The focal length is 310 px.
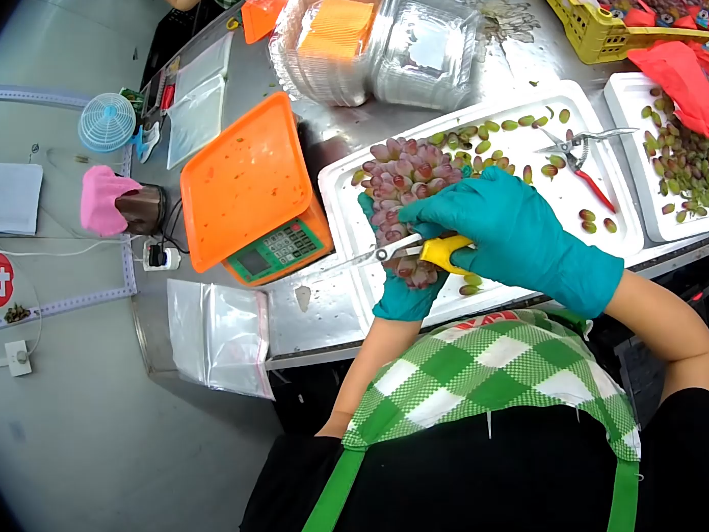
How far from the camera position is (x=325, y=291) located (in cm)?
58.3

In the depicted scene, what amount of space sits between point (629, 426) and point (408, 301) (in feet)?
0.762

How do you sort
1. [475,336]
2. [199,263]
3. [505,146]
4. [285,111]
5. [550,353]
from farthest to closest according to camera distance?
1. [199,263]
2. [285,111]
3. [505,146]
4. [475,336]
5. [550,353]

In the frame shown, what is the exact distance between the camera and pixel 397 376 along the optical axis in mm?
218

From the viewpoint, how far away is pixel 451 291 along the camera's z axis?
1.532 feet

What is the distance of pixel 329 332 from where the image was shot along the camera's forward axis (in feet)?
1.910

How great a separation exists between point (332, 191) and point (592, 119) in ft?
1.464

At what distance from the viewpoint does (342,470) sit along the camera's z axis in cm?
17.2

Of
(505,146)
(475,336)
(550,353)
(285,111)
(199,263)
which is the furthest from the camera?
(199,263)

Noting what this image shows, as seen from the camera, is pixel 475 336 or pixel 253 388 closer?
pixel 475 336

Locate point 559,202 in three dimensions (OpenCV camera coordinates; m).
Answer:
(0.309, -0.099, 0.396)

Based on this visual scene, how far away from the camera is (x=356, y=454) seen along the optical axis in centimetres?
17.6

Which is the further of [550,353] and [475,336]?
[475,336]

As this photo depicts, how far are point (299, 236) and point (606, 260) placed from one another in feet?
1.477

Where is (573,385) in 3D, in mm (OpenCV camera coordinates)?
(117, 68, 133)

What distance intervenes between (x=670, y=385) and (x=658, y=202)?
0.329 metres

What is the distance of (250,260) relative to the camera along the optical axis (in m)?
0.575

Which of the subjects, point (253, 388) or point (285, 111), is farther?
point (253, 388)

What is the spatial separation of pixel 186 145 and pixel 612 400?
40.30 inches

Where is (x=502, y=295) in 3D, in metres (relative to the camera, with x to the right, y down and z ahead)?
(0.207, 0.042, 0.406)

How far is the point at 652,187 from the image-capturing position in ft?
1.008

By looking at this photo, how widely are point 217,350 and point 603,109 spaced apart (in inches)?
37.64

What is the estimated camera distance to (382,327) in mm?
336
